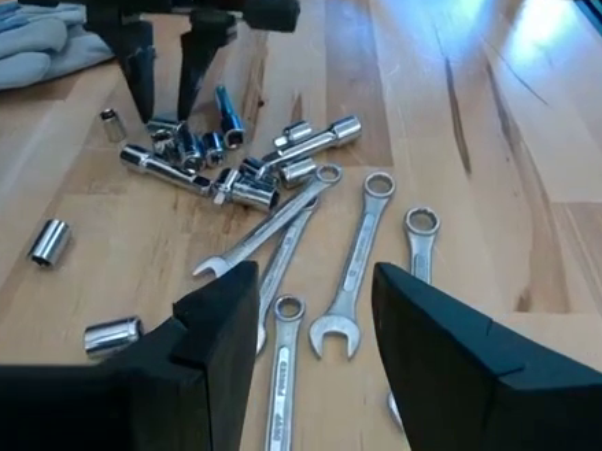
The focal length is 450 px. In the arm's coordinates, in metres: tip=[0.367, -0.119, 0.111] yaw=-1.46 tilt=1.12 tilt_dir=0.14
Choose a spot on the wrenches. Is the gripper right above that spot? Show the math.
Wrenches: at (348, 280)
Spot straight below the gripper: (306, 436)
Offset right in the image ≈ 0.027 m
Offset up in the image ≈ 0.074 m
Image right, in the arm's axes = (cos(yaw), sin(yaw)) = (cos(-1.46), sin(-1.46)) = (0.111, -0.994)
Image up, in the arm's axes = (-sin(yaw), cos(yaw)) = (0.994, 0.111)
Move = offset right × image right + offset up × image up = 0.027 × (0.111, -0.994) + 0.074 × (0.994, 0.111) = (0.077, -0.019) m
Goal = tip + move = (0.367, -0.119) + (0.077, -0.019) = (0.444, -0.138) m
Distance to move = √(0.077² + (-0.019)²) = 0.079 m
Lined up (within 0.02 m)? 0.079 ≥ 0.02, so no
